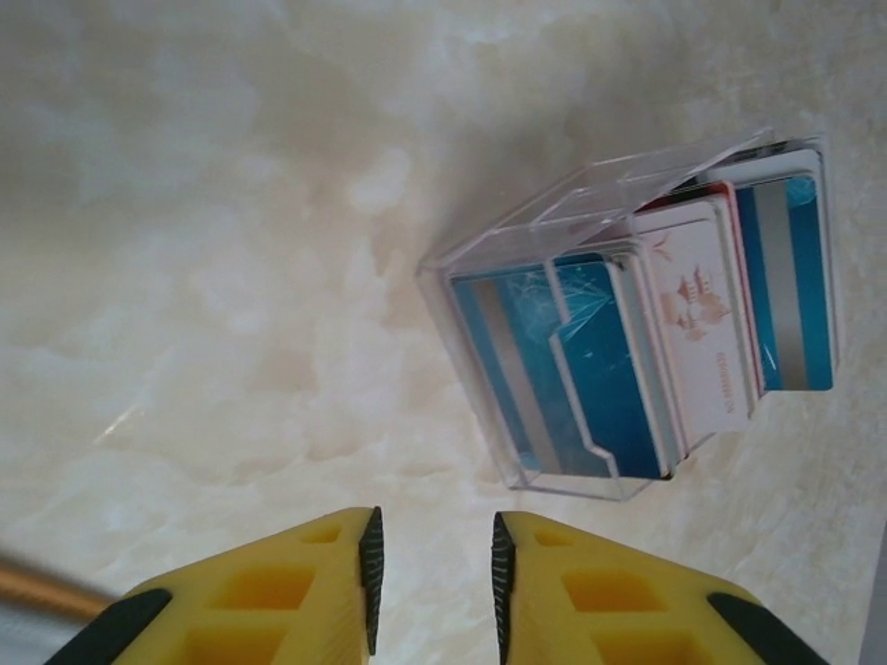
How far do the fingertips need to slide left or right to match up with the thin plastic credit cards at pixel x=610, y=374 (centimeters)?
Right 5.5 cm.
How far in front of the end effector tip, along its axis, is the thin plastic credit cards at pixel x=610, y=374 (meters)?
0.083 m.
